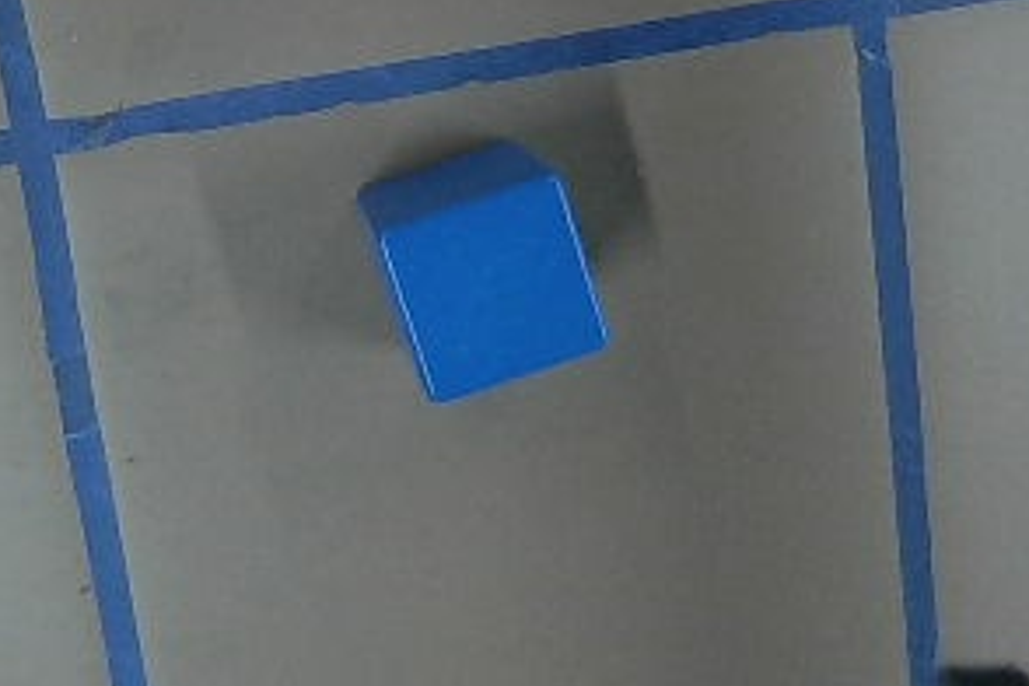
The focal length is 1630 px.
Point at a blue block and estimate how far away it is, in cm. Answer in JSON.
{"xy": [477, 232], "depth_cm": 40.7}
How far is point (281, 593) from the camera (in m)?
0.471
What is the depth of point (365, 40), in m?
0.447
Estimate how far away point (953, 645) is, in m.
0.494
